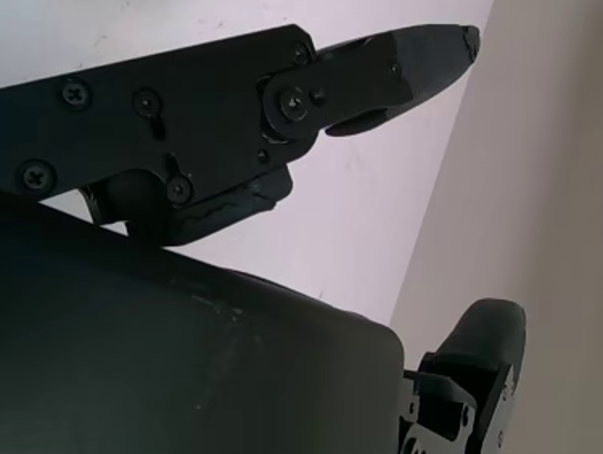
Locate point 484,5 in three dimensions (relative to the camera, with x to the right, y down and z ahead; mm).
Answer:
(223, -268, 732)

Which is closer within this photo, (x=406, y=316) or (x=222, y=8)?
(x=222, y=8)

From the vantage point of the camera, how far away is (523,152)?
2.353 feet

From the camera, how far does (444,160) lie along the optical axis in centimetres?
72.7

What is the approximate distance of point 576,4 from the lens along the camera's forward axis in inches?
29.10

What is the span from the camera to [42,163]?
75 millimetres

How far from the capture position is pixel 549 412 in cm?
65.5

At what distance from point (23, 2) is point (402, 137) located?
41.3 cm

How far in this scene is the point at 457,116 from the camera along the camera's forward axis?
2.411 feet

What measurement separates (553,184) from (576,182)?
0.026m

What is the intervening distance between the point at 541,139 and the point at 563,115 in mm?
41

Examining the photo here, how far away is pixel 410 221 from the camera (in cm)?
66.6

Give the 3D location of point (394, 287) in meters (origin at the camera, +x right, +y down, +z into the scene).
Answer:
(0.099, 0.063, 0.668)

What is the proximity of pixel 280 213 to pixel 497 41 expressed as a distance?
0.464 m

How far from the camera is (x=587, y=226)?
2.252 ft

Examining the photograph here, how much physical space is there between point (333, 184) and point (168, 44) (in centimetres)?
21.4

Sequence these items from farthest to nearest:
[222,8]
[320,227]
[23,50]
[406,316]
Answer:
1. [406,316]
2. [320,227]
3. [222,8]
4. [23,50]

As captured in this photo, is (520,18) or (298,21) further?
(520,18)

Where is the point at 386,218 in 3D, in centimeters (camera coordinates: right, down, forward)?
(8.3, -0.9, 60.7)

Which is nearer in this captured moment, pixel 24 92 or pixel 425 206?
pixel 24 92

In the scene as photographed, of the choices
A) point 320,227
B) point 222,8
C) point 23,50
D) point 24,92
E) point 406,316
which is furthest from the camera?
point 406,316

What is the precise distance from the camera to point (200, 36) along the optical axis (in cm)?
32.4

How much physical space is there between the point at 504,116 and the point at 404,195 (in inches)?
7.61
